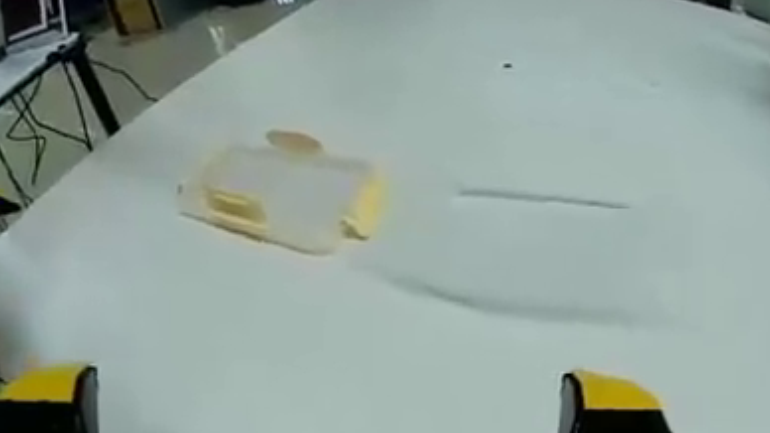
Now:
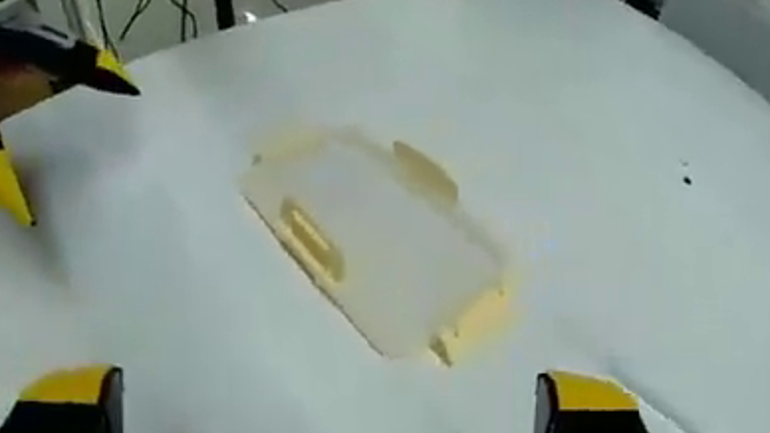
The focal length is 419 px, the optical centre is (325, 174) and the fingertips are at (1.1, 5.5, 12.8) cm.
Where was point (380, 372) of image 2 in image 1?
[315, 264]
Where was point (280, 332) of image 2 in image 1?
[238, 272]
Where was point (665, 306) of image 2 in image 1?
[513, 144]
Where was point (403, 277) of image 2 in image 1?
[306, 206]
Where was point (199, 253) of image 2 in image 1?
[162, 256]
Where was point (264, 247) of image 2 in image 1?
[206, 234]
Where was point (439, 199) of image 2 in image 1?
[311, 156]
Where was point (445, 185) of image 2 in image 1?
[310, 144]
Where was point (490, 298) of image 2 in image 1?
[368, 189]
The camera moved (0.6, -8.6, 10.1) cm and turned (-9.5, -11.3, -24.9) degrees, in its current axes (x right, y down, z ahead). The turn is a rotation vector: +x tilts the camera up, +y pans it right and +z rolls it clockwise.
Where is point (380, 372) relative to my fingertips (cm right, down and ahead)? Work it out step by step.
Same point in image 1: (315, 264)
Lens distortion: too large to triangulate
Estimated depth ≈ 20.5 cm
Right of the camera ≈ 2.9 cm
Down from the camera ≈ 10.6 cm
From the fingertips = (right, down, depth) - fingertips = (2.9, 10.6, 20.5) - (1.1, 5.5, 12.8) = (1.8, 5.1, 7.7) cm
Would the fingertips close on that exact spot? no
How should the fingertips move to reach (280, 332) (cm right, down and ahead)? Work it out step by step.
Same point in image 1: (238, 272)
Lens distortion: small
With the camera's turn undone = (238, 272) rotated by (9.5, 11.3, 24.9) degrees = (303, 175)
Shift in y = 175 - 332 = -157 px
Pixels from centre = 175 - 174 = 1 px
Depth = (focal length × move down - pixels from centre × move ahead) / shift = (419 × (-8.6) - 1 × 10.1) / (-157) = (-3603.4 - 10.1) / (-157) = -3613.5 / (-157) = 23.0 cm
Right of the camera ≈ -2.6 cm
Down from the camera ≈ 9.2 cm
From the fingertips = (right, down, depth) - fingertips = (-2.6, 9.2, 23.0) - (1.1, 5.5, 12.8) = (-3.7, 3.7, 10.2) cm
Would the fingertips close on that exact spot? no
